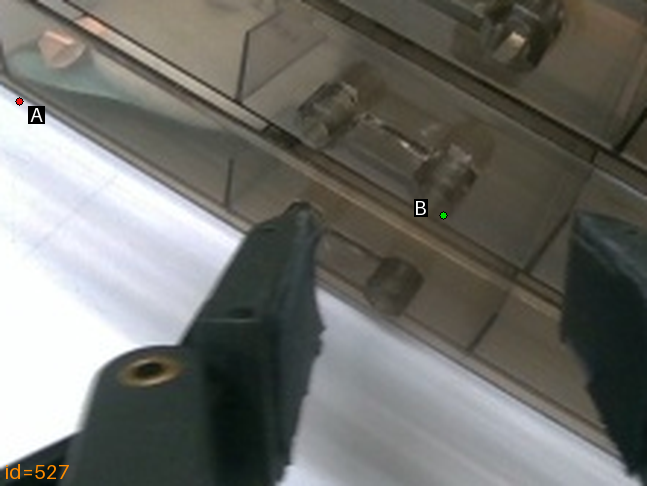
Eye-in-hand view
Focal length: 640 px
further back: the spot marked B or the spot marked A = the spot marked A
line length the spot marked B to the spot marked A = 127 millimetres
